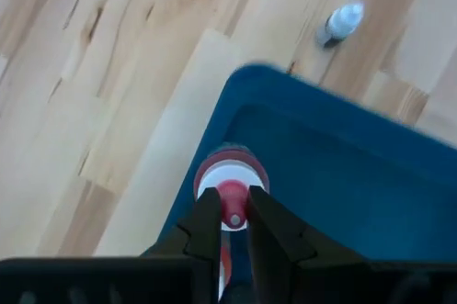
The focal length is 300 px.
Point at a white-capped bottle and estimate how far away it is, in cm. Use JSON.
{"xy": [340, 25], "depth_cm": 18.8}
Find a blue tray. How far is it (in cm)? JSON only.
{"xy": [389, 190], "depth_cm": 22.4}
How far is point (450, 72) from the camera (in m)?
0.220
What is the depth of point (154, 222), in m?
0.234
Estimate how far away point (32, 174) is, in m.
0.239
